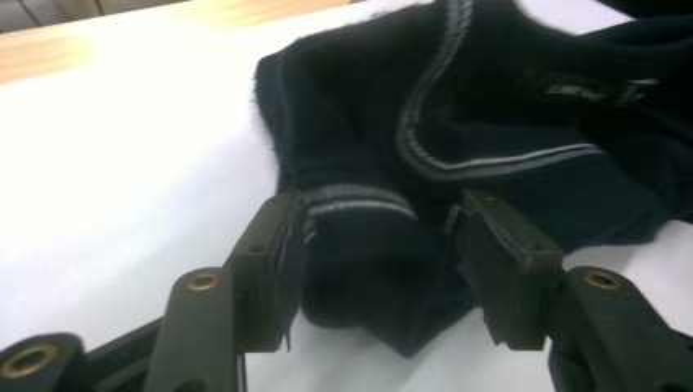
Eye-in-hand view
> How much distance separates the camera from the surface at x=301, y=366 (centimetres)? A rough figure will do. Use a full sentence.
The surface at x=301, y=366 appears at a camera distance of 14 cm.
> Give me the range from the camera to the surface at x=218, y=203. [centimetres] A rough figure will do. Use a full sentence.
In this image, the depth of the surface at x=218, y=203 is roughly 18 cm.
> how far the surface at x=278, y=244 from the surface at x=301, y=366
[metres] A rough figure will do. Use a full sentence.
The estimated distance from the surface at x=301, y=366 to the surface at x=278, y=244 is 0.09 m.
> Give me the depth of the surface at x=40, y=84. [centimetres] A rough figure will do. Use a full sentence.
Relative to the camera, the surface at x=40, y=84 sits at a depth of 22 cm.
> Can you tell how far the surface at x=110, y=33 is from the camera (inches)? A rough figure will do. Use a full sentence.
The surface at x=110, y=33 has a depth from the camera of 11 in.
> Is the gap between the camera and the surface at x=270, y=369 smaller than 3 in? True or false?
false
